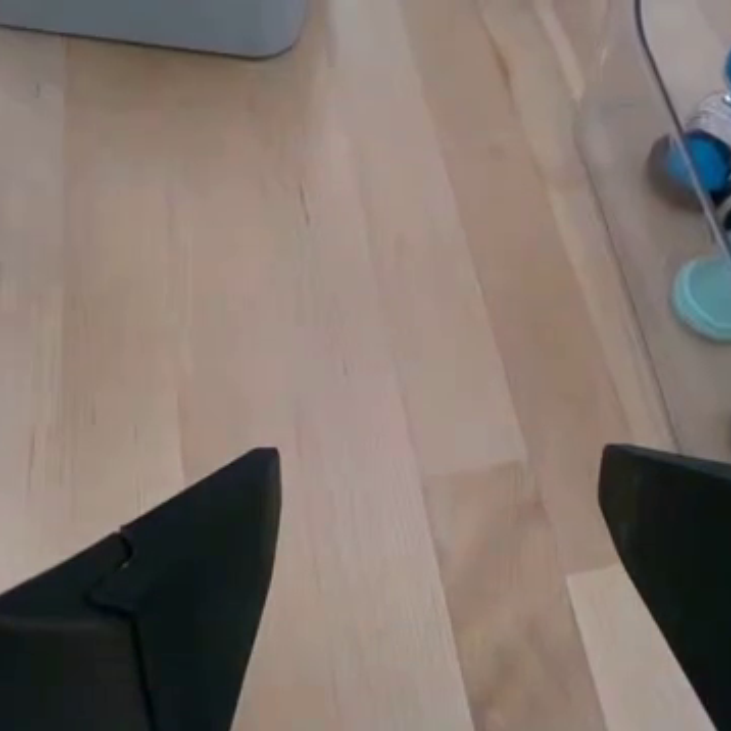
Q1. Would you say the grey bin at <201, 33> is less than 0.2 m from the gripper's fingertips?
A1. No.

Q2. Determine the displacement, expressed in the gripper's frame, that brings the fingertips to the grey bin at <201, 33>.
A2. Left by 0.109 m, up by 0.097 m, forward by 0.291 m.

